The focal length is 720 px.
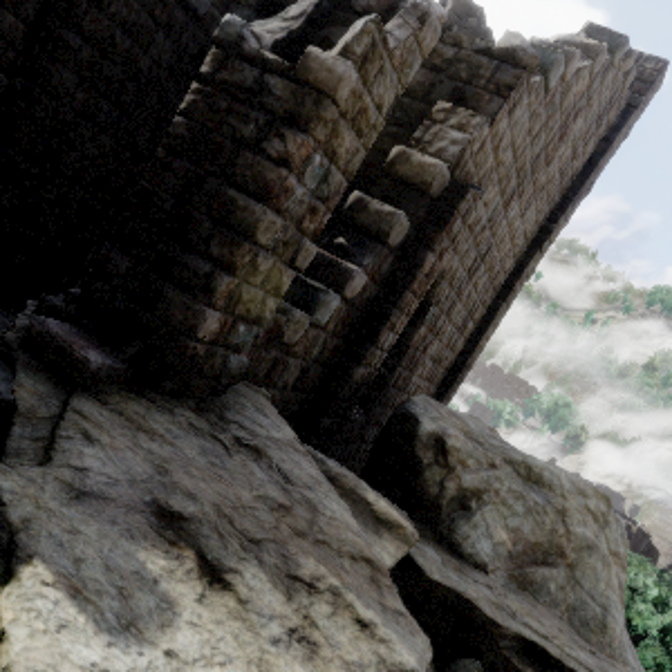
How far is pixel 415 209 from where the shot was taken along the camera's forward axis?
10.7 m

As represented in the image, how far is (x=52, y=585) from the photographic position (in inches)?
116

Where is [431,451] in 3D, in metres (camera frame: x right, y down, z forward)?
(1.40, 1.81, 11.43)

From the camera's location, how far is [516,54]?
1156cm

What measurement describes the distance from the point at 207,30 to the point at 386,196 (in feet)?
15.4

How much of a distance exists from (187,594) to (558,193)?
17782 mm

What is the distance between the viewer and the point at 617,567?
14886 mm

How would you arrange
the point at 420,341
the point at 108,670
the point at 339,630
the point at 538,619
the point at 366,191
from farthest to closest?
the point at 420,341 → the point at 366,191 → the point at 538,619 → the point at 339,630 → the point at 108,670

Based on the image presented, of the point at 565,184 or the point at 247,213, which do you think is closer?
the point at 247,213

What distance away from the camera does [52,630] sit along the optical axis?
268cm

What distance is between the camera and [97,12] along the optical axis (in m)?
10.2

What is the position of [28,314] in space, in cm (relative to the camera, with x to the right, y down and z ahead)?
(-303, -21, 667)

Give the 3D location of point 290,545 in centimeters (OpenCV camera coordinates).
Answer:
(-33, 146, 493)

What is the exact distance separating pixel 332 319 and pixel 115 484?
19.7 ft

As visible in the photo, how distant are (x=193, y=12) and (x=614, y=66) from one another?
947 centimetres

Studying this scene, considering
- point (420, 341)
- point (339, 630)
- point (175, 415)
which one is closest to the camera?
point (339, 630)

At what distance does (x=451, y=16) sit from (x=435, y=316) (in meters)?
5.99

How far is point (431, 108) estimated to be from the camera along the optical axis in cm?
1188

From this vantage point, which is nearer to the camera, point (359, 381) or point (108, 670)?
point (108, 670)

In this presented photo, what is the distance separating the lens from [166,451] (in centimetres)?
519

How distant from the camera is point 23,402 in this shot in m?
4.93

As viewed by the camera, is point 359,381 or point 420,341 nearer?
point 359,381

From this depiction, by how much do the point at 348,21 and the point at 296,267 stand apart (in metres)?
2.45
